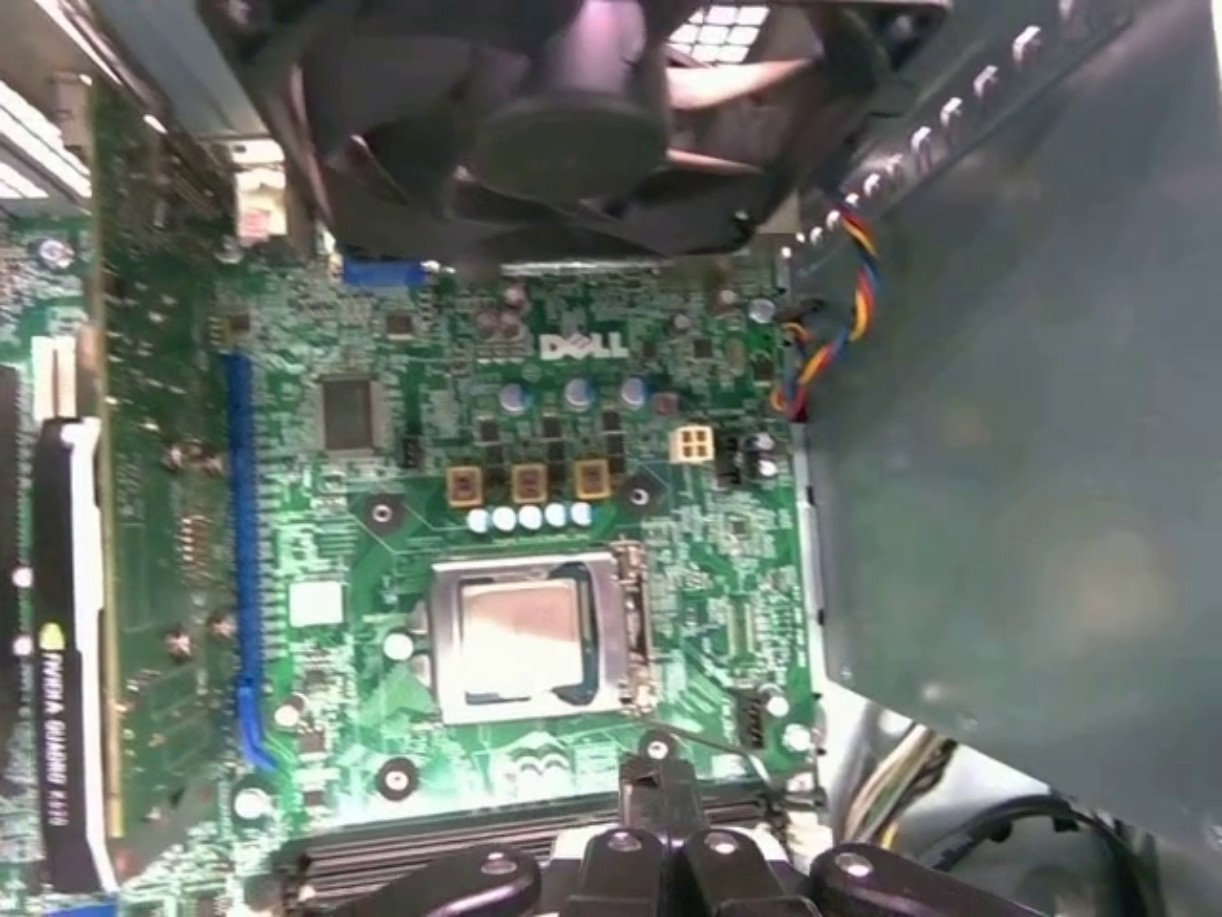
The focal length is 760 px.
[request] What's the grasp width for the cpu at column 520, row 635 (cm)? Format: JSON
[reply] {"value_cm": 5.5}
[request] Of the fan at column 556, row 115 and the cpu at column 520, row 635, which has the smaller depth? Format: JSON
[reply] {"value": "fan"}
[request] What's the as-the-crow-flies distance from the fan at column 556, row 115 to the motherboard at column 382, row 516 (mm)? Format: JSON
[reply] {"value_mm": 134}
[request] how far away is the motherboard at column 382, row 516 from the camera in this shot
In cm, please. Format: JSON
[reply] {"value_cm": 21.8}
